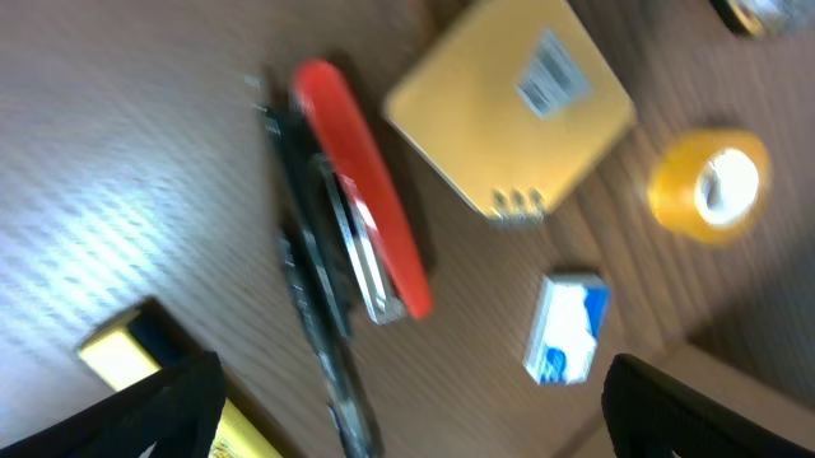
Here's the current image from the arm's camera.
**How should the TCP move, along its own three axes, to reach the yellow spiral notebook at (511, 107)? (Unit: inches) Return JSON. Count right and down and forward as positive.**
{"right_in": 1.6, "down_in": -1.7, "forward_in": 3.8}

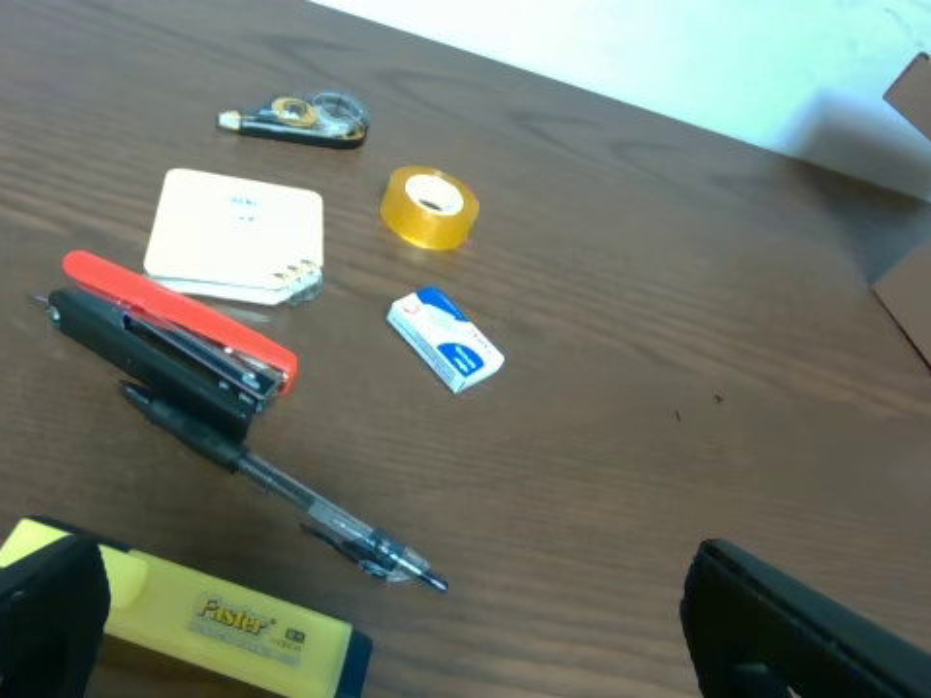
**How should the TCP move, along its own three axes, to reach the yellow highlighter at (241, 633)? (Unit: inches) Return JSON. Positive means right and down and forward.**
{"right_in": -1.8, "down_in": 3.5, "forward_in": 2.5}

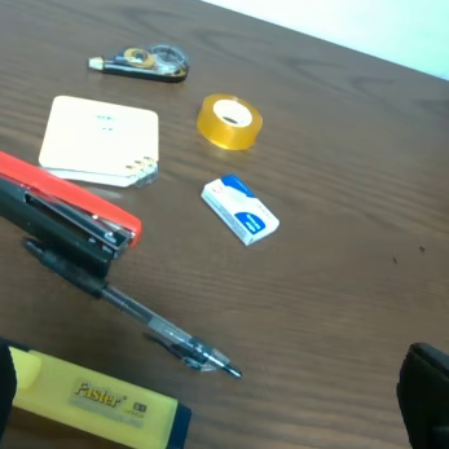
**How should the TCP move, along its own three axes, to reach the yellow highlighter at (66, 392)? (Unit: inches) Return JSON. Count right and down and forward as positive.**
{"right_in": -2.4, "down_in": 3.3, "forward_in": 2.5}

